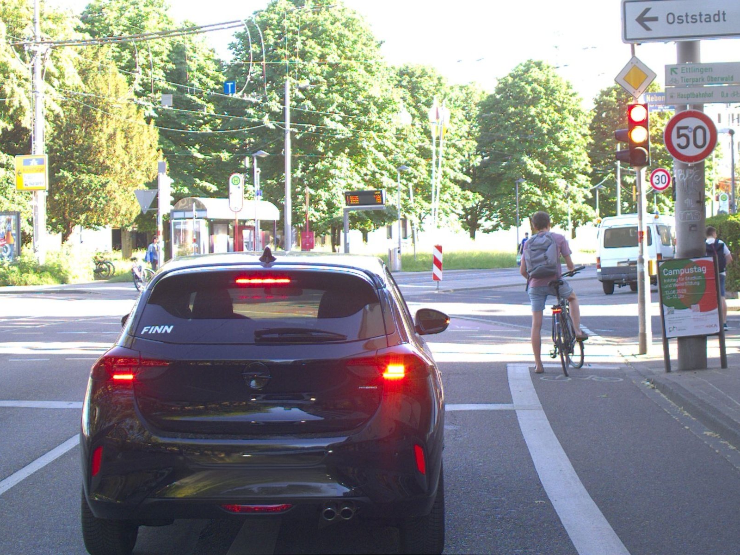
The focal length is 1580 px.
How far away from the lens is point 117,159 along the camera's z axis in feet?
206

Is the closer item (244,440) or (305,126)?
(244,440)

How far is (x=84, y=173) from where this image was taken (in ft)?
204

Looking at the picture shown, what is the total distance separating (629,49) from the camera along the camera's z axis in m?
17.5

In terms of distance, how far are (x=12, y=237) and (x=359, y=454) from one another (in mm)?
50939

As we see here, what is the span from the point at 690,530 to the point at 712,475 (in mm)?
2089

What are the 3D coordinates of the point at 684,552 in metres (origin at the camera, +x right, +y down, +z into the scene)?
(1.55, 1.35, 7.82)

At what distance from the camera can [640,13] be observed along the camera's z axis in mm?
17453

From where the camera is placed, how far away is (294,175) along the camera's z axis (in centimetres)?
7588

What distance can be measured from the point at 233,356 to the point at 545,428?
6.26 metres

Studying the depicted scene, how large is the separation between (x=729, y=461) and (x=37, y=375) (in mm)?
8961

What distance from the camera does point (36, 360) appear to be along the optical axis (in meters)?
19.6

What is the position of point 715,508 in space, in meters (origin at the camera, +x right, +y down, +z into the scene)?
(1.97, 1.31, 9.05)

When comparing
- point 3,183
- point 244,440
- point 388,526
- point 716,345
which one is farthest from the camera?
point 3,183

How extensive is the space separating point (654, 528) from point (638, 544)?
19.9 inches

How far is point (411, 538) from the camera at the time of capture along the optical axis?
7.34 meters

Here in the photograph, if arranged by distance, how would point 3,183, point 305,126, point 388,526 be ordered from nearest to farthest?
point 388,526
point 3,183
point 305,126

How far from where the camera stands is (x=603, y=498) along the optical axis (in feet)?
31.1

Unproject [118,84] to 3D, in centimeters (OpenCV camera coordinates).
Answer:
(-1018, -776, 6418)

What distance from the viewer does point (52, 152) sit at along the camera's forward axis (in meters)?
55.0

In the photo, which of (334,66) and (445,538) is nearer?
(445,538)

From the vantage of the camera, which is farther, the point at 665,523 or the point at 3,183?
the point at 3,183

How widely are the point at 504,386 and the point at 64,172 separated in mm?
40284
